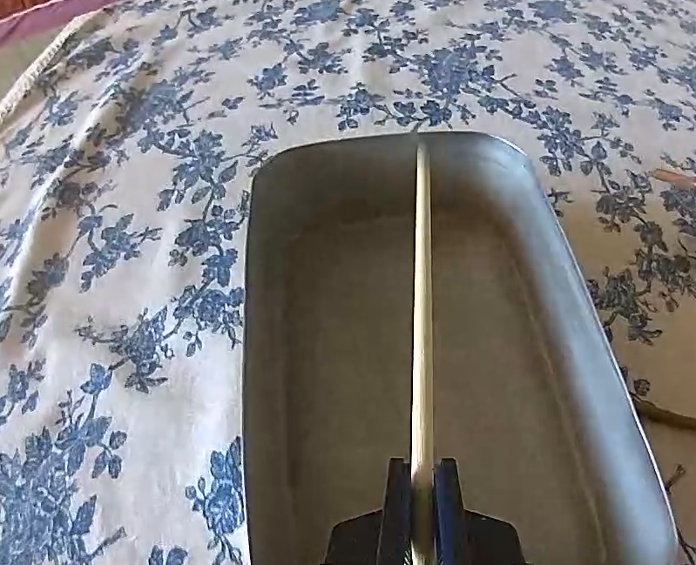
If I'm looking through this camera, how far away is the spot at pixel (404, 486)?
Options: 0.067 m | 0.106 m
0.106 m
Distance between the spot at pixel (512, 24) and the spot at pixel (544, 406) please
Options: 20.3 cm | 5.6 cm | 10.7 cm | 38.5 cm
38.5 cm
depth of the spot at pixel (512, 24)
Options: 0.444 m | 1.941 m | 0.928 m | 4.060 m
0.444 m
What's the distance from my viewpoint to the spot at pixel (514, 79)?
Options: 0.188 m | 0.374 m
0.374 m
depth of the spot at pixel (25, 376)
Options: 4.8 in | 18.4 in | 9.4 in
9.4 in
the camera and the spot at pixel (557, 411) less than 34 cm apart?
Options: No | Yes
Yes
